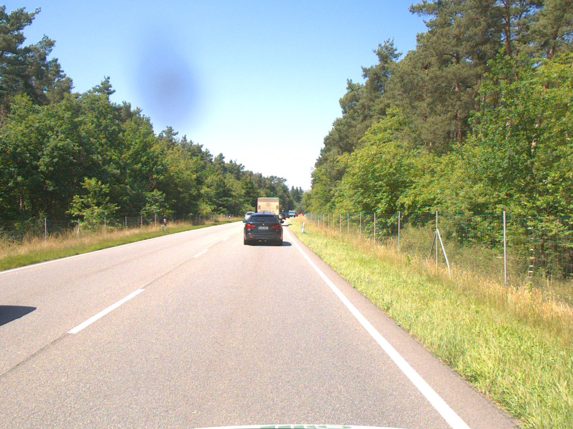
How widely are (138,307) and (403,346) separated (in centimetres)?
437

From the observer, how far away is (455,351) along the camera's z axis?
6288 millimetres

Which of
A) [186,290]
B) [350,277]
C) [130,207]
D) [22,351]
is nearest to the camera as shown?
[22,351]

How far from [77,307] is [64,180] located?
35.7m

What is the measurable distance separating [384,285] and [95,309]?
5379 millimetres

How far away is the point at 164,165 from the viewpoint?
62.9 metres

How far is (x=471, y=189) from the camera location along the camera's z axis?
29278mm

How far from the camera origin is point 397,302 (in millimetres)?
9361

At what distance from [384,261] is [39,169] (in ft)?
105

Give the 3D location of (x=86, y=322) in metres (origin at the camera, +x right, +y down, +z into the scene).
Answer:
(-2.73, 1.41, 7.85)

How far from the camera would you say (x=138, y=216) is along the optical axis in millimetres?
54618

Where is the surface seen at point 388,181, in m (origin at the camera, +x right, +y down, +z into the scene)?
(6.58, -2.04, 37.57)

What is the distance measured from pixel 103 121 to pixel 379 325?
49842 mm

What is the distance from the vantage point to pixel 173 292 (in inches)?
433

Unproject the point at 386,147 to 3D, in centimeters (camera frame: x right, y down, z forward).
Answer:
(754, -484, 4366)

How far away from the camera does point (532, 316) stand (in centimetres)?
838

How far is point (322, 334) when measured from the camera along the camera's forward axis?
7.45 m

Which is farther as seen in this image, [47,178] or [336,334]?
[47,178]

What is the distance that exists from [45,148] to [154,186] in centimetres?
2071

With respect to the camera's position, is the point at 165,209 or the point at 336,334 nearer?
the point at 336,334

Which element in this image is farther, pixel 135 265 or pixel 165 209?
pixel 165 209

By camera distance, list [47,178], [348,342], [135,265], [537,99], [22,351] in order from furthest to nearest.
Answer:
[47,178] → [537,99] → [135,265] → [348,342] → [22,351]

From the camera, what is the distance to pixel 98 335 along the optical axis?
7091mm
